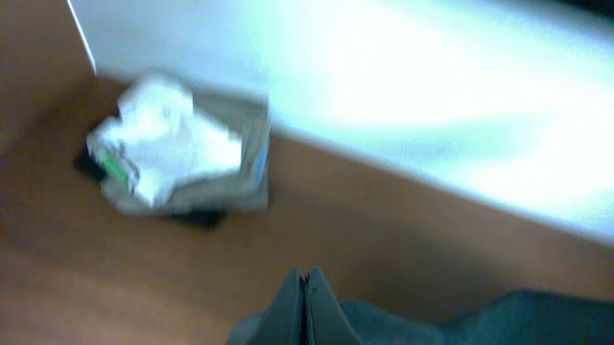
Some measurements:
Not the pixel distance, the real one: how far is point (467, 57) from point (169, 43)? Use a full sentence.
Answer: Measured in 3D, the distance from point (467, 57) to point (169, 43) is 56.0 centimeters.
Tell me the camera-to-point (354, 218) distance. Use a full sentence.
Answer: Looking through the camera, point (354, 218) is about 64.8 centimeters away.
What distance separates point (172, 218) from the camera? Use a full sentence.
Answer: The z-distance from the camera to point (172, 218) is 56.5 centimeters.
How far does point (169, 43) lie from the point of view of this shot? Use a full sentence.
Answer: In this image, the depth of point (169, 43) is roughly 62.5 centimeters.
